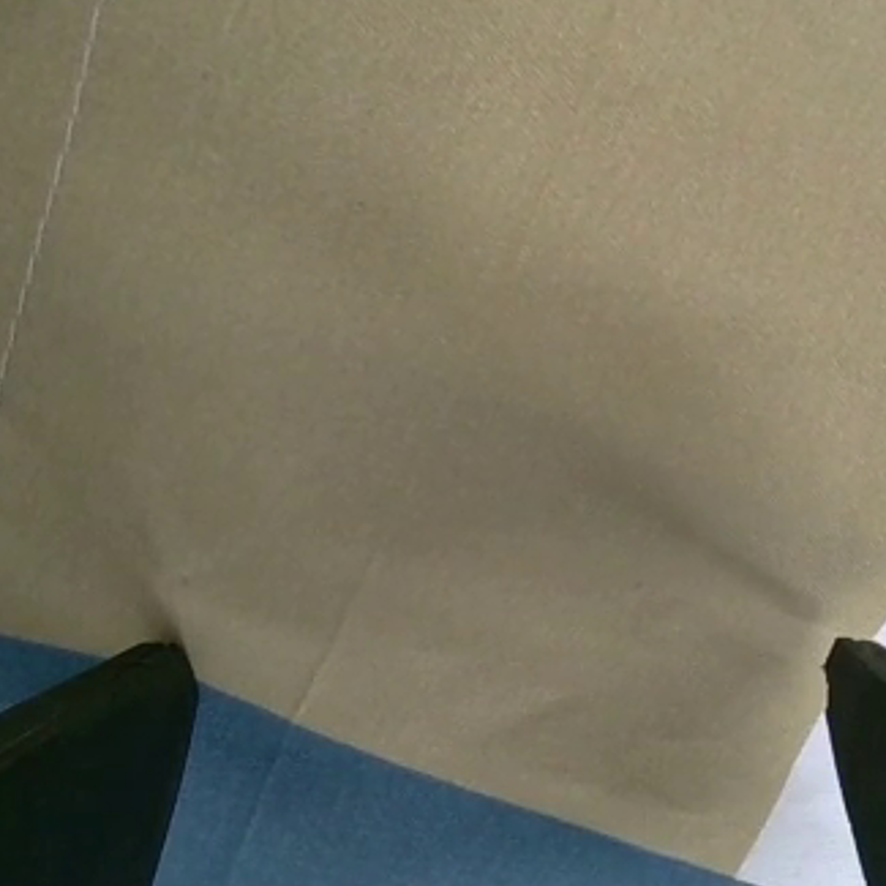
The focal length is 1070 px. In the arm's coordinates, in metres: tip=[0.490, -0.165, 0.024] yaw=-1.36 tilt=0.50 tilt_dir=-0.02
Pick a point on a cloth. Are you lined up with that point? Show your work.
Cloth: at (486, 284)
Going straight down, the gripper lands at: (505, 657)
Gap right in the image ≈ -0.001 m
Gap up in the image ≈ 0.051 m
Image right, in the arm's axes = (cos(yaw), sin(yaw)) = (cos(-1.36), sin(-1.36)) = (0.209, -0.978)
Image up, in the arm's axes = (-sin(yaw), cos(yaw)) = (0.978, 0.209)
Move = gap right × image right + gap up × image up = -0.001 × (0.209, -0.978) + 0.051 × (0.978, 0.209) = (0.050, 0.012) m
New position = tip + move = (0.490, -0.165) + (0.050, 0.012) = (0.540, -0.153) m
Length of the move = √(0.050² + 0.012²) = 0.051 m
Lined up (within 0.02 m)? 0.051 ≥ 0.02, so no
